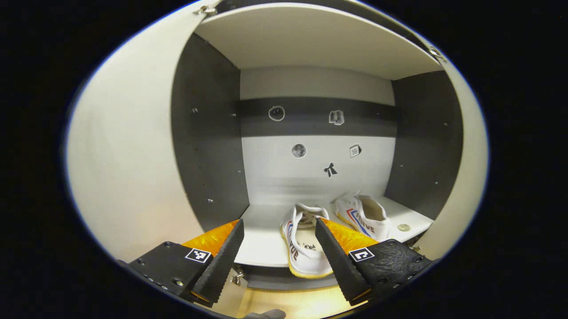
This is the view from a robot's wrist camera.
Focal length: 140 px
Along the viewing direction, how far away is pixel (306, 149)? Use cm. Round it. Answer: 38 cm
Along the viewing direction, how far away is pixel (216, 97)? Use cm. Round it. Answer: 22 cm
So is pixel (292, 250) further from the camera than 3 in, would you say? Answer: Yes
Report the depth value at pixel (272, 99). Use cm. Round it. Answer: 34 cm
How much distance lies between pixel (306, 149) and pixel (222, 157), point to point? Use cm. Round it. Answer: 22 cm
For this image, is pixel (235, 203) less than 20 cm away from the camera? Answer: No
